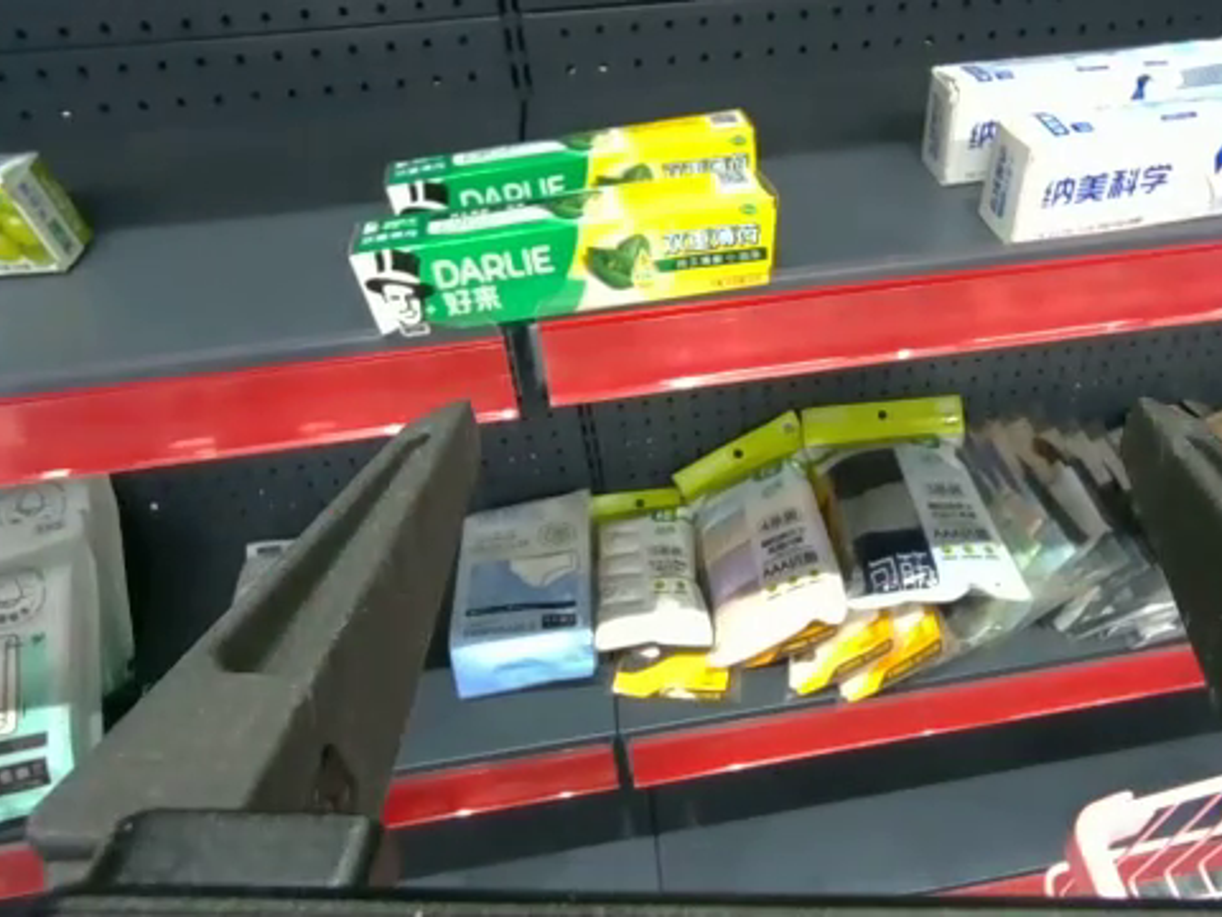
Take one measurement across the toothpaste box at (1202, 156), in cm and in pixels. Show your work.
Actual span ≈ 5.8 cm
Opposite edges: (1196, 101), (1210, 212)
Apparent span = sqrt((1210 - 1196)^2 + (212 - 101)^2) = 112 px
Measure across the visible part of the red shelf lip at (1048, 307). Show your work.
Actual span ≈ 3.8 cm
Opposite edges: (1043, 263), (1053, 339)
Apparent span = sqrt((1053 - 1043)^2 + (339 - 263)^2) = 77 px
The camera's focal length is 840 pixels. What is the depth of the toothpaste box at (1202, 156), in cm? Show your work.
Depth = focal length * actual span / apparent span = 840 * 5.8 / 112 = 43.5 cm
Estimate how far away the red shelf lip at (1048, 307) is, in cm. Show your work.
Depth = focal length * actual span / apparent span = 840 * 3.8 / 77 = 41.5 cm
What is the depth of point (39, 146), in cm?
57.6
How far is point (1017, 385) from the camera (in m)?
0.87
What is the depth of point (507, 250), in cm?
36.6
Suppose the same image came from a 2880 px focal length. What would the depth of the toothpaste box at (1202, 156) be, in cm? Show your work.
Depth = focal length * actual span / apparent span = 2880 * 5.8 / 112 = 149.1 cm
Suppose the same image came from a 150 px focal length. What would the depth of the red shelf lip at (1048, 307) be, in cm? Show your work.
Depth = focal length * actual span / apparent span = 150 * 3.8 / 77 = 7.4 cm
